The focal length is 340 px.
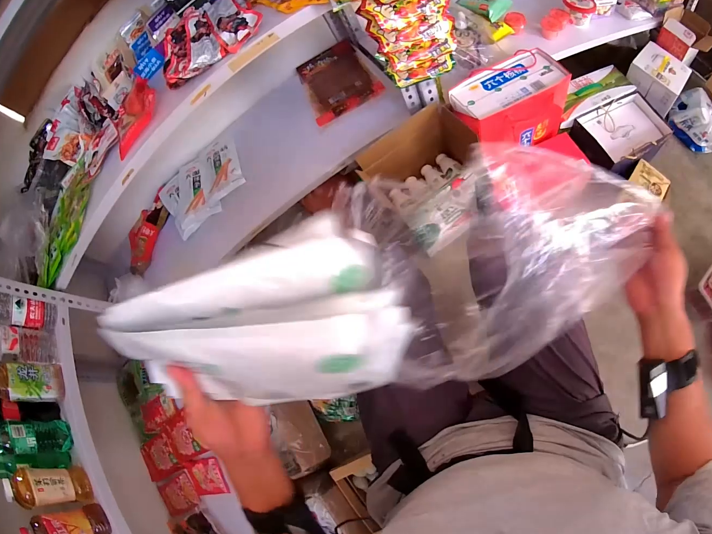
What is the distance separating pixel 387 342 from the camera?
225mm

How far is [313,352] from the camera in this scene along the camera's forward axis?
0.726ft

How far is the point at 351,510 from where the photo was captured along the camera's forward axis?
2.293ft

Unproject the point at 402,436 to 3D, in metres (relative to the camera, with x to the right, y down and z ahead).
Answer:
(0.059, 0.238, 0.426)

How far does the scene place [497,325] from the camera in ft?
1.296

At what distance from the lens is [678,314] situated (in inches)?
9.12

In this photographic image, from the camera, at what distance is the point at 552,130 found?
2.386 ft

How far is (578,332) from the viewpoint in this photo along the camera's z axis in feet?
1.215

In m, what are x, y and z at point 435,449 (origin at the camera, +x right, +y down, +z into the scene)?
(0.099, 0.247, 0.395)

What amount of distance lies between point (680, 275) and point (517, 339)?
227 mm

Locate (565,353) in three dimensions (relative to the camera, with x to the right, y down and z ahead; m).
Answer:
(0.274, 0.114, 0.370)

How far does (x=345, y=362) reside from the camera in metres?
0.224

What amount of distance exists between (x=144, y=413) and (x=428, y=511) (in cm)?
95.5

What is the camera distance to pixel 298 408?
34.56 inches
